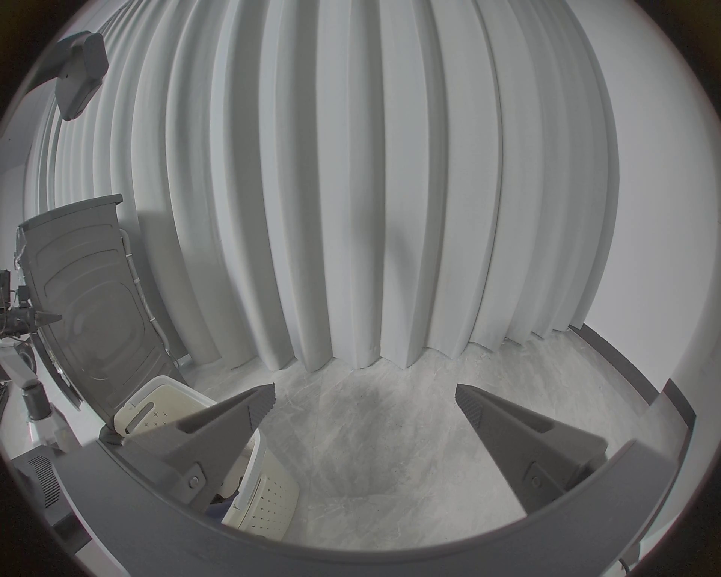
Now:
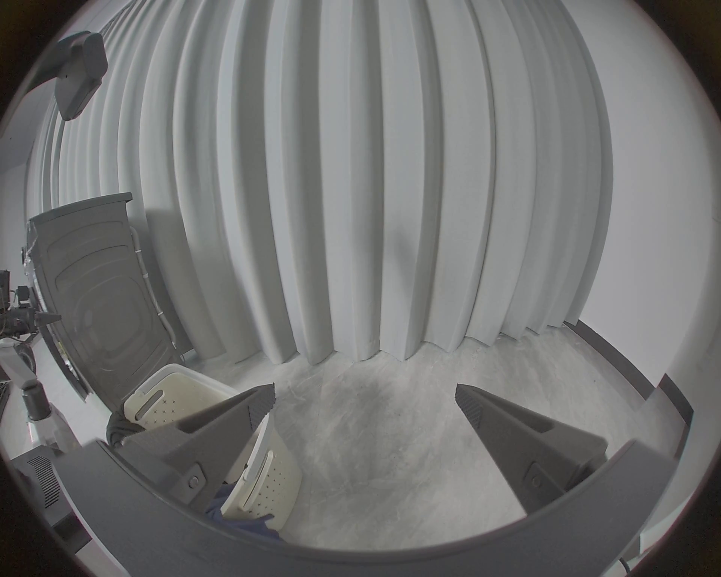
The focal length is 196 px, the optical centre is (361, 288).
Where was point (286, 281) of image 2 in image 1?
[282, 286]
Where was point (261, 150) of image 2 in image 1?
[254, 147]
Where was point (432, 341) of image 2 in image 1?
[435, 347]
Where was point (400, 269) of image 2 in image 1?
[402, 273]
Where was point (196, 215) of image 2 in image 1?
[188, 217]
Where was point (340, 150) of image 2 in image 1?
[338, 146]
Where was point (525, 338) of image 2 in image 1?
[530, 343]
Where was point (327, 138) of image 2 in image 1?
[325, 134]
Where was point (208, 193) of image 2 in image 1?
[200, 193]
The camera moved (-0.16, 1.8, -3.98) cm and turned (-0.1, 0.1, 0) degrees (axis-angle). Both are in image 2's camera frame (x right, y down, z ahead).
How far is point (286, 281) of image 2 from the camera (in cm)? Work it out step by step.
In image 1: (282, 286)
Lens distortion: small
Corrected for the turn = (282, 286) rotated by (0.1, -0.1, 0) degrees = (282, 286)
Parallax in y = 286 - 281 = 5 px, too small to triangulate
Depth by eye ≈ 70.4 cm
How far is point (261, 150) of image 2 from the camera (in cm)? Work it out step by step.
In image 1: (254, 147)
Lens distortion: too large to triangulate
Depth by eye ≈ 51.9 cm
